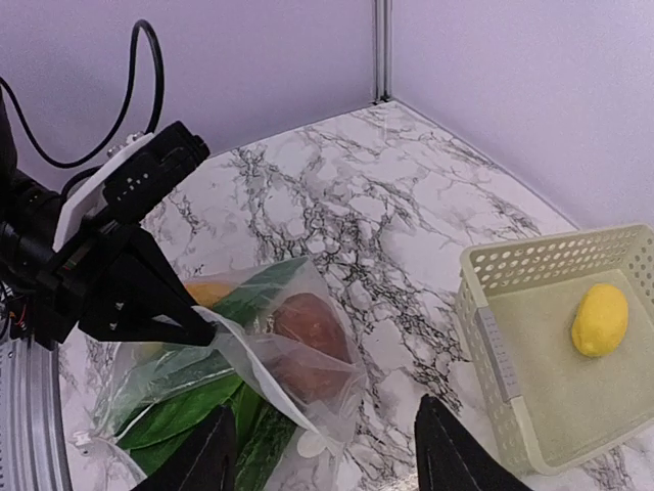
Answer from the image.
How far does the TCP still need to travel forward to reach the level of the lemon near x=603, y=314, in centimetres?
About 14.4 cm.
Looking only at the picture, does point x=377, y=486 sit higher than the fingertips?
No.
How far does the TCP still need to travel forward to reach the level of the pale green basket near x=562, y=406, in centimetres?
About 10.2 cm.
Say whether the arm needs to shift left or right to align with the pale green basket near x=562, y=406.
right
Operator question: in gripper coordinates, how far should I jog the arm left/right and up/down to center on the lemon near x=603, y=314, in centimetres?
Aligning the claw with the lemon near x=603, y=314 in the end effector's frame takes 28.0 cm right and 9.1 cm down.
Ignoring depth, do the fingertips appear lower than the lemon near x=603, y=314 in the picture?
Yes.
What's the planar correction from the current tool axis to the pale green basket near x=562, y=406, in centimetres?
The gripper should go 23.6 cm right and 16.9 cm down.
